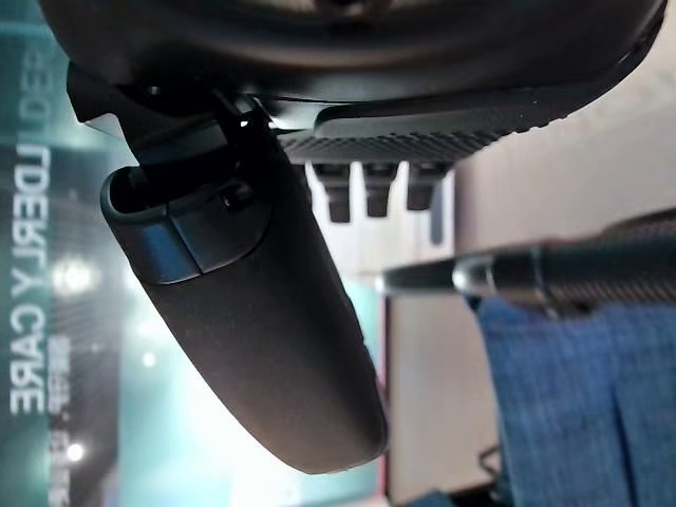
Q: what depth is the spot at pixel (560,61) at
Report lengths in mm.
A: 55 mm
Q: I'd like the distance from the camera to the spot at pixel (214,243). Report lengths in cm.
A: 6.0 cm
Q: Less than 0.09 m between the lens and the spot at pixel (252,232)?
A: Yes
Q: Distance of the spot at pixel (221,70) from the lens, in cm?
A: 5.3 cm
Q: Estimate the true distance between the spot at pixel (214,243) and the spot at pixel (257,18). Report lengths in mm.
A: 37 mm
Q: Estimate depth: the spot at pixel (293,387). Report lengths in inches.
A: 2.9 in
